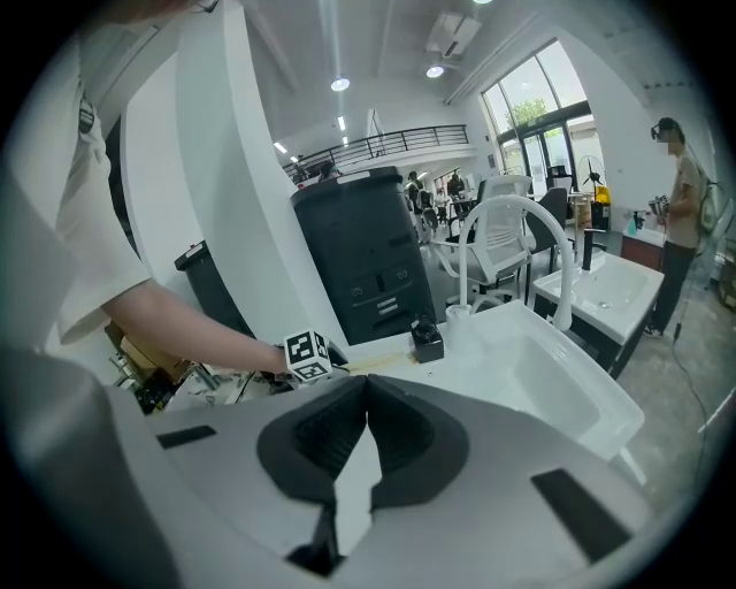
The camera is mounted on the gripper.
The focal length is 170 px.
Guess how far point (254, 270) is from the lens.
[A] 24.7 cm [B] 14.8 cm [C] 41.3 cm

C

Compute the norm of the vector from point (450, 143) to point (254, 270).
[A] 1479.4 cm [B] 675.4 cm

B

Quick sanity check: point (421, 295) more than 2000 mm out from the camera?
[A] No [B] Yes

A

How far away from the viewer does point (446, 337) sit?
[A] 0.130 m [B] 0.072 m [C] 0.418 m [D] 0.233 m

C

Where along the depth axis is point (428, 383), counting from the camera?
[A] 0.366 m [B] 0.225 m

A

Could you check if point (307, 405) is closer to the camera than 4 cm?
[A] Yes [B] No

B

